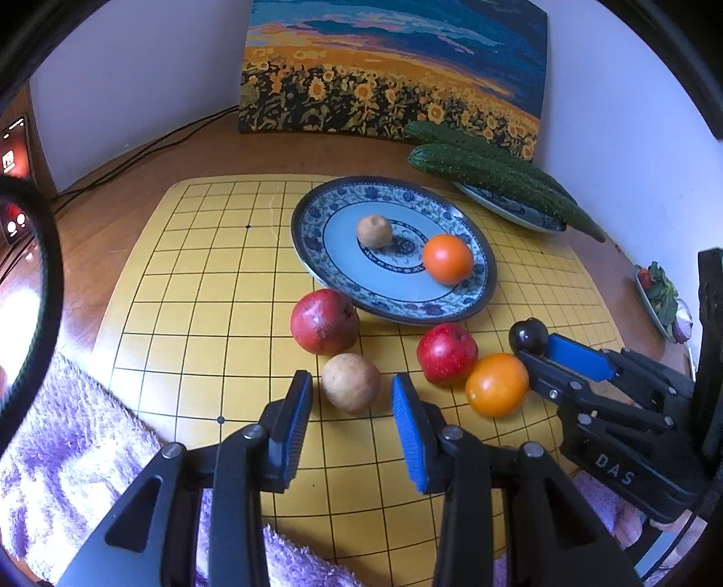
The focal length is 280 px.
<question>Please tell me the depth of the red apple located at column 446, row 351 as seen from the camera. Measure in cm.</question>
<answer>12.1 centimetres</answer>
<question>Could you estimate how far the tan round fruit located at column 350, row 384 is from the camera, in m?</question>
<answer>0.109 metres</answer>
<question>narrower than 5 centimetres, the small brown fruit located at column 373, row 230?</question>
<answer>yes</answer>
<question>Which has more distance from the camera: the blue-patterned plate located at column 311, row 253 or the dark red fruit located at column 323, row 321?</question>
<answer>the blue-patterned plate</answer>
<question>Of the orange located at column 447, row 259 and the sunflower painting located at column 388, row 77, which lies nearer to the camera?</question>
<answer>the orange</answer>
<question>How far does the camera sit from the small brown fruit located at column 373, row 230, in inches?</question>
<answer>6.5 inches</answer>
